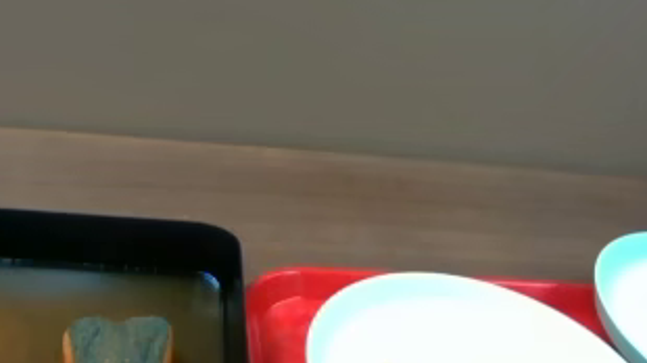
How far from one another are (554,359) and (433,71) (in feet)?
1.040

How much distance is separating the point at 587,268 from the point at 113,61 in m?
0.418

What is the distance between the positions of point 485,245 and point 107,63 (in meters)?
0.347

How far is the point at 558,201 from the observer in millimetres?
635

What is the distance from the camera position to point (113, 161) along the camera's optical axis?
0.550m

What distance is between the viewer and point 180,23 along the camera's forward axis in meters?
0.573

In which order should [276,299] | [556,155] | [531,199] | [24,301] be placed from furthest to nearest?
1. [556,155]
2. [531,199]
3. [276,299]
4. [24,301]

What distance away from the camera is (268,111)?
62.5cm

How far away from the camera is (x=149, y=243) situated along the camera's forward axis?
1.304 feet

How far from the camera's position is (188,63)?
1.933ft

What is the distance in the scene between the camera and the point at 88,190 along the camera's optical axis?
50.0 cm

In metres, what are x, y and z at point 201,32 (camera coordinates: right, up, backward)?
(-0.105, 0.127, -0.579)

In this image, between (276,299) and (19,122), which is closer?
(276,299)

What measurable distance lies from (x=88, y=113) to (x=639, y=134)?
542mm

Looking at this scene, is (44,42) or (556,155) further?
(556,155)

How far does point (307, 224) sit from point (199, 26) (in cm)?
20.0

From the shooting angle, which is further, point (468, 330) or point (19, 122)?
point (19, 122)

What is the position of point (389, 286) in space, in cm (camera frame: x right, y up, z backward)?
(3.9, -6.4, -41.2)

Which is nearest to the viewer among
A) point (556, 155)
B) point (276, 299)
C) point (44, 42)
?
point (276, 299)

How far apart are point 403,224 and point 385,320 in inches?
5.83

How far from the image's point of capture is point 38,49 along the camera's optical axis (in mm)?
557

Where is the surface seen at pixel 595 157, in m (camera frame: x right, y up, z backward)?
(0.277, 0.024, -0.719)

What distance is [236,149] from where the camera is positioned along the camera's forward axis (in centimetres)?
61.3
